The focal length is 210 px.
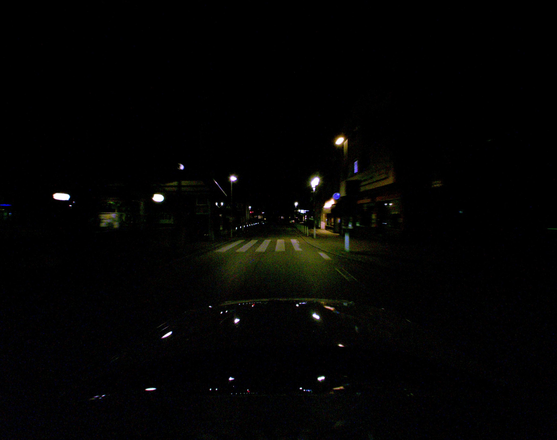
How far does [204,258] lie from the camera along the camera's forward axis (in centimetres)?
846

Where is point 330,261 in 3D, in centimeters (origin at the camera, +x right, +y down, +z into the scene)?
(171, 151, 745)

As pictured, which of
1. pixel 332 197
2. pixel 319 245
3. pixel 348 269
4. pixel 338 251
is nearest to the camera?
pixel 348 269

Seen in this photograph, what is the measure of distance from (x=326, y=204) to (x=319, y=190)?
10228 mm

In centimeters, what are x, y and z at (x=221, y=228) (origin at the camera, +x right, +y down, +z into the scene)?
(-568, 86, 1927)

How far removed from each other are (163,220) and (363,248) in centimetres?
4919

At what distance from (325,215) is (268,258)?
21448 millimetres

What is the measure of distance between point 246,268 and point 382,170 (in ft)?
29.8

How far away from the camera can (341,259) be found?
7.84 meters

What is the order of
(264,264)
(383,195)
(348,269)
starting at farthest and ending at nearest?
(383,195)
(264,264)
(348,269)

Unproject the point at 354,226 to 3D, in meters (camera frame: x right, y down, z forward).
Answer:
(6.26, 0.63, 18.15)

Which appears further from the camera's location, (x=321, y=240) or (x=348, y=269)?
(x=321, y=240)

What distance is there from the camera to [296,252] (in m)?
9.58

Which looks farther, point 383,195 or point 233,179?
point 233,179

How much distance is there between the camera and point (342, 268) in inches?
250

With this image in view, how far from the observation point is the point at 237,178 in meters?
17.9

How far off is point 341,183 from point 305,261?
12.3m

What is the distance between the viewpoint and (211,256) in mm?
9018

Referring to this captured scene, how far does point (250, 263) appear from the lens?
7473 mm

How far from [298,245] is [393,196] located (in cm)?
635

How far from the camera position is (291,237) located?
17.8 meters

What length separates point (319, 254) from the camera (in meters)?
8.92

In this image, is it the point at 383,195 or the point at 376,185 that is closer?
the point at 376,185
